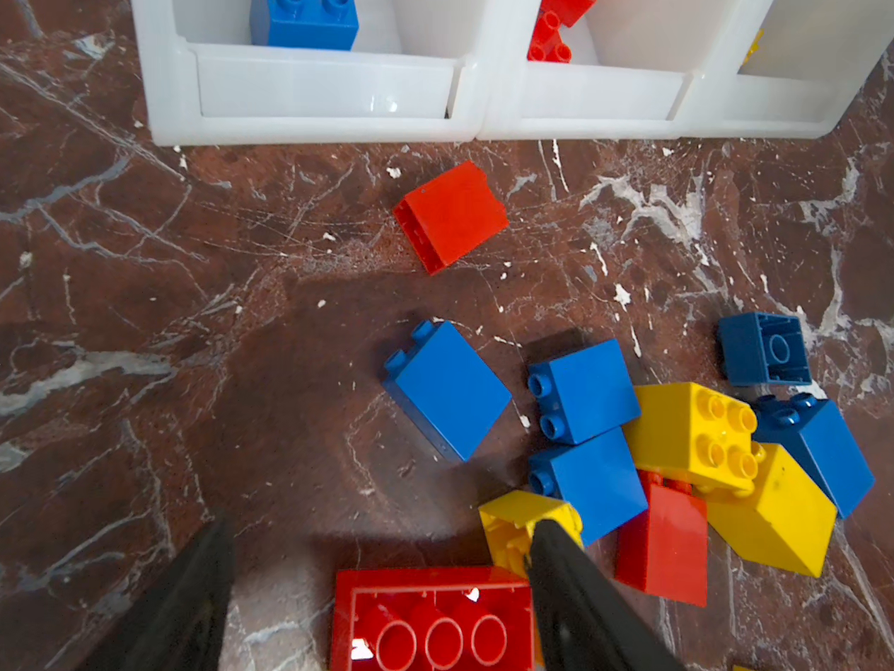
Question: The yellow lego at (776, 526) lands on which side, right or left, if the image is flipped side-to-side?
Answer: left

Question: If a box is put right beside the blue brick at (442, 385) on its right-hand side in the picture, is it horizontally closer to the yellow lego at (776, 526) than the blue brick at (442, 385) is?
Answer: yes

